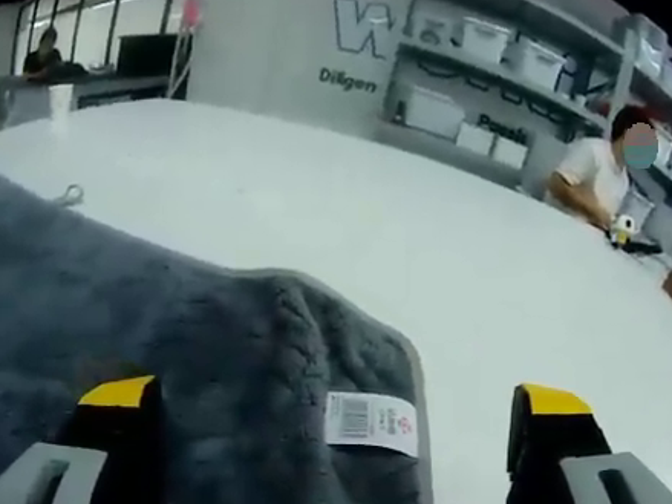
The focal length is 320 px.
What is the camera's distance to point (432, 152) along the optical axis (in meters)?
2.092

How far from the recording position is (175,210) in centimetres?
28.5

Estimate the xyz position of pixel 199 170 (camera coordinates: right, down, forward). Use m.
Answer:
(-0.178, -0.105, 0.388)

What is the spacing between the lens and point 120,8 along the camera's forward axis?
2643 millimetres

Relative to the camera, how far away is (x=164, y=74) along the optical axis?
226.2cm

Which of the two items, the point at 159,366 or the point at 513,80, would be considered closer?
the point at 159,366

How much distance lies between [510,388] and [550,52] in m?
2.108

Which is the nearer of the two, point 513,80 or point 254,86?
point 513,80

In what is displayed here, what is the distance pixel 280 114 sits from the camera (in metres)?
2.520

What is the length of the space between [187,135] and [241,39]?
2388 mm

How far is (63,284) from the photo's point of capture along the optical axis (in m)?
0.156

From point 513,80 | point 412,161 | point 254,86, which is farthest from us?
point 254,86

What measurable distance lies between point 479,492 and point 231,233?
0.265 meters

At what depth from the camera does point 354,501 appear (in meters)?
0.105

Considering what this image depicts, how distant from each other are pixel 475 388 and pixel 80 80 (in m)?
2.754

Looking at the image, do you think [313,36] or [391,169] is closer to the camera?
[391,169]

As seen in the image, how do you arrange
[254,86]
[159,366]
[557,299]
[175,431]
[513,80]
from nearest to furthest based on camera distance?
[175,431]
[159,366]
[557,299]
[513,80]
[254,86]

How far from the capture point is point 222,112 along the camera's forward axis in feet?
2.674

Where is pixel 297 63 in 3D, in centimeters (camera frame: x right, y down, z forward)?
(-30.2, -153.1, 231.0)

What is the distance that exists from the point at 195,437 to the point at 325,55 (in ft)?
8.839

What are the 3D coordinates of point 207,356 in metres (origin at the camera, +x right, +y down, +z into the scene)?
(-0.066, 0.054, 0.153)

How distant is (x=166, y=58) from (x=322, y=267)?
3711 mm

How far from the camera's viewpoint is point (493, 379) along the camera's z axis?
19.2cm
